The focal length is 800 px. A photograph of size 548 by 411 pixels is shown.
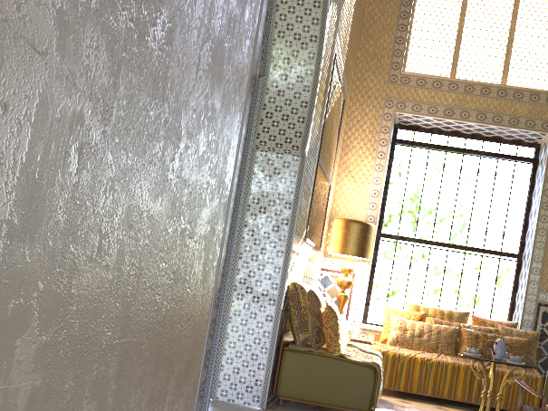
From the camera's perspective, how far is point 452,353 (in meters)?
13.4

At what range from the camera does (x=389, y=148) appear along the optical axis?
48.3 feet

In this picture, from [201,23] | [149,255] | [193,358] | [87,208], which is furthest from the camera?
[193,358]

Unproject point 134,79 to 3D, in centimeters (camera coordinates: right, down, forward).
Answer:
(-63, -57, 373)

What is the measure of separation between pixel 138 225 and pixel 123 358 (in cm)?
69

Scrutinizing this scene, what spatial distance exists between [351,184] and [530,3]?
4680mm

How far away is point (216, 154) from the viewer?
5.44 metres

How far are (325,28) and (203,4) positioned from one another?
17.4ft

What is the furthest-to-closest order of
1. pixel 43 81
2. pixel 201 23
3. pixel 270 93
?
pixel 270 93 → pixel 201 23 → pixel 43 81

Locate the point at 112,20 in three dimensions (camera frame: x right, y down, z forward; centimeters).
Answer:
(-66, -75, 339)

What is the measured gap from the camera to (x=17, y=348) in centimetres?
291

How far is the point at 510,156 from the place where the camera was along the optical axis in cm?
1533

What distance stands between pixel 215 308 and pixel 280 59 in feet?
15.3

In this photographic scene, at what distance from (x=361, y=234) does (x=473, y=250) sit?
9.55 ft

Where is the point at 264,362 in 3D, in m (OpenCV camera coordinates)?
(-0.11, 1.90, 9.60)

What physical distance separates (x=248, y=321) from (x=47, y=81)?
7068mm

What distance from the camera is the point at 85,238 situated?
3.40 meters

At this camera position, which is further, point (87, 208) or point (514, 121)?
point (514, 121)

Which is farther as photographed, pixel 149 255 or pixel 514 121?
pixel 514 121

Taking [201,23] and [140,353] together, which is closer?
[140,353]

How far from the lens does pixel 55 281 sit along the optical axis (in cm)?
316

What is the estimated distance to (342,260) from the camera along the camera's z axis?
575 inches

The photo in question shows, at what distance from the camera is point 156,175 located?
13.9 ft
